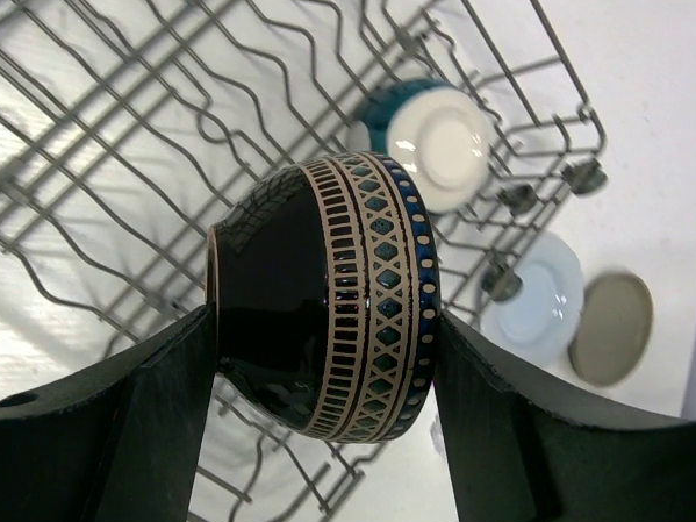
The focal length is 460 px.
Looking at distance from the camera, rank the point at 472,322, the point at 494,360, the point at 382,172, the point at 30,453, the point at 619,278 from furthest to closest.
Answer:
1. the point at 619,278
2. the point at 472,322
3. the point at 382,172
4. the point at 494,360
5. the point at 30,453

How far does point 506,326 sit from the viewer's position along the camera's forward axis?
47.5 cm

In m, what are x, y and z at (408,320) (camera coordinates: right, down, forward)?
(0.016, 0.016, 0.123)

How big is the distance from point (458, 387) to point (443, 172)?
0.243m

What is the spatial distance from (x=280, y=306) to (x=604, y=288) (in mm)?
532

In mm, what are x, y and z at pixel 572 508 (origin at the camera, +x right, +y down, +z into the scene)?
(31, 34, 61)

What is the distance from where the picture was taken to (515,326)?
48.2cm

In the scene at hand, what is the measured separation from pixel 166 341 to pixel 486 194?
387mm

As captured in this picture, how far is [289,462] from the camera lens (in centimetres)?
39.7

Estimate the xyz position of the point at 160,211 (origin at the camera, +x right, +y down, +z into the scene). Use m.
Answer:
(-0.132, -0.035, 0.319)

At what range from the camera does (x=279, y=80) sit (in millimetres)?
344

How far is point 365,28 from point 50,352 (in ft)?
1.105

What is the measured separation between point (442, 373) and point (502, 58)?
0.392 m

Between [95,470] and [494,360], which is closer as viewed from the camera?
[95,470]

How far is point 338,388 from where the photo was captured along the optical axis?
0.124 metres

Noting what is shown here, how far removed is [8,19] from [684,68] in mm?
691

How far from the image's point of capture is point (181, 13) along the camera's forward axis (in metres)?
0.306

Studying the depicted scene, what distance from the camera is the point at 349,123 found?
36.9 centimetres

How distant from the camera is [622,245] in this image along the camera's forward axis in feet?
1.822

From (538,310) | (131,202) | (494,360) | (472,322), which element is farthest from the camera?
(538,310)

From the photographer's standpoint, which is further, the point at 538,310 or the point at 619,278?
the point at 619,278

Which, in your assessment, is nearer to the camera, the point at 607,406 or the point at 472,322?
the point at 607,406

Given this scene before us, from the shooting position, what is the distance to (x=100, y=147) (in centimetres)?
29.7
